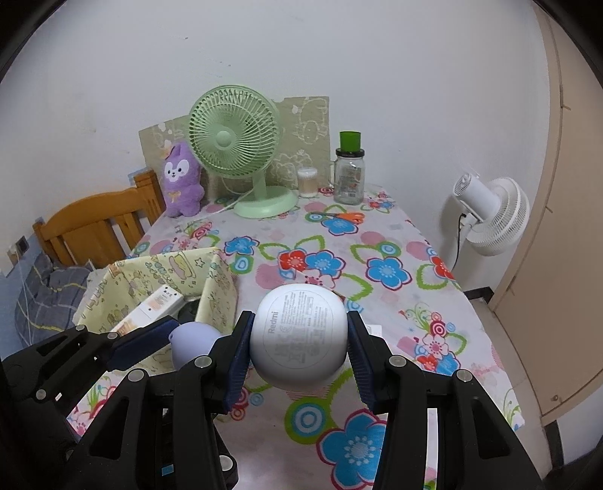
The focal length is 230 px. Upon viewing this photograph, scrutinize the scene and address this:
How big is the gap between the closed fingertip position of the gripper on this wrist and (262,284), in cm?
24.9

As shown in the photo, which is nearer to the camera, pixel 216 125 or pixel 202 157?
pixel 216 125

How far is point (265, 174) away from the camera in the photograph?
0.66 metres

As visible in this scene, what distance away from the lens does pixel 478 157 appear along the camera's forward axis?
0.61 meters

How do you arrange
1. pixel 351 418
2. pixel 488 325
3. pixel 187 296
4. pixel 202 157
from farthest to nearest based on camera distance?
pixel 488 325, pixel 202 157, pixel 187 296, pixel 351 418

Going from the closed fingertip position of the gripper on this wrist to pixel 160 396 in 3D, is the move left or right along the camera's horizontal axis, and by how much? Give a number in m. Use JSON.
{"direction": "left", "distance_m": 0.049}

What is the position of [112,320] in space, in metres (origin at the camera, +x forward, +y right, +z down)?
(0.250, -0.275, 0.091)

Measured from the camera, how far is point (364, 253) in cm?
41.7

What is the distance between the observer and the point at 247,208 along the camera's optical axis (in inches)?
22.11

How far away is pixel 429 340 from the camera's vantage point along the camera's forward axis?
0.26 metres

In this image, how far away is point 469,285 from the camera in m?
1.05

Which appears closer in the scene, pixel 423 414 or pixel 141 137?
pixel 423 414

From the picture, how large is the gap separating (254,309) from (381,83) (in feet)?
2.18

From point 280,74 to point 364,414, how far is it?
728mm

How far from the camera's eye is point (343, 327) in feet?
0.32

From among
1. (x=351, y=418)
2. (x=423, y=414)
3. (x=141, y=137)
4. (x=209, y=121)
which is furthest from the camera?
(x=141, y=137)

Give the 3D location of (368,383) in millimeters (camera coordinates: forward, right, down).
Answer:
(71, 24, 44)

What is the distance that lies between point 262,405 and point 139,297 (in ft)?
0.89

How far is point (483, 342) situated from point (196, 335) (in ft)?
1.15

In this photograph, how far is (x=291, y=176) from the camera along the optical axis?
2.194ft

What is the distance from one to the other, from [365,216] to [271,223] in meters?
0.22

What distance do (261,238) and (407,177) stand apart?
1.717 feet

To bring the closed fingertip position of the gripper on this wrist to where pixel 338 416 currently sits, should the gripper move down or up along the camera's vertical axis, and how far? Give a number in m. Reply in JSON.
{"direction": "down", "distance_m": 0.131}

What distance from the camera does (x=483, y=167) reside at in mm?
627

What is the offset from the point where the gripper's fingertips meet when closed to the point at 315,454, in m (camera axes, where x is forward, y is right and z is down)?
(0.040, 0.015, 0.159)

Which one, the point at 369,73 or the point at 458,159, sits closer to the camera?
the point at 369,73

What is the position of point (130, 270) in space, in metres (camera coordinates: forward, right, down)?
(0.291, -0.262, 0.019)
